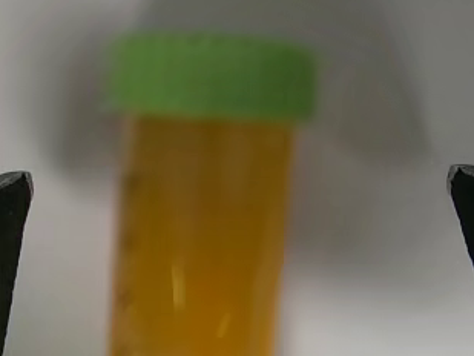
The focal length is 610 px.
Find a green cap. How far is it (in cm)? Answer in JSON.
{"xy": [166, 72], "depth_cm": 9.5}
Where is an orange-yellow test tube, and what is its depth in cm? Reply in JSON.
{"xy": [213, 103], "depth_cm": 9.4}
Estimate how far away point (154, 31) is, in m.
0.120
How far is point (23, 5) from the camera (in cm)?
12.3
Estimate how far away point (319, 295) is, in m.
0.112
